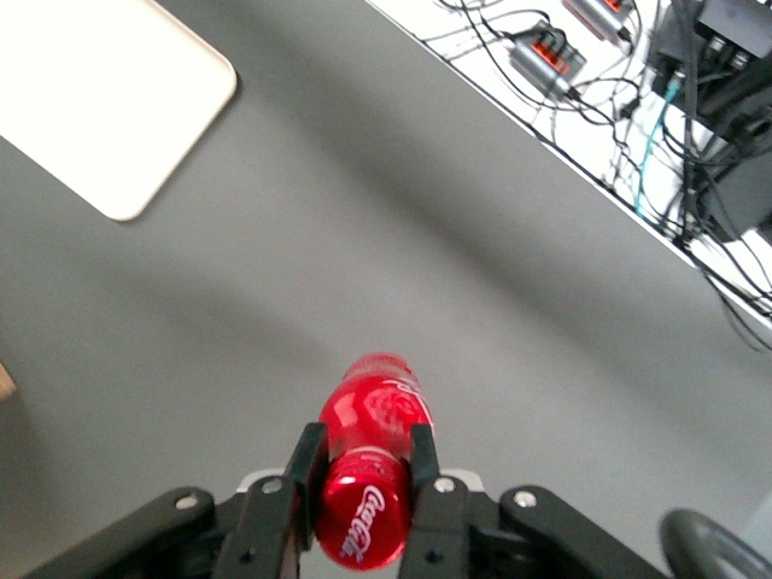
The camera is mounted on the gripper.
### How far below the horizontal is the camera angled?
87 deg

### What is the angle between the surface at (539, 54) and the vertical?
87 deg

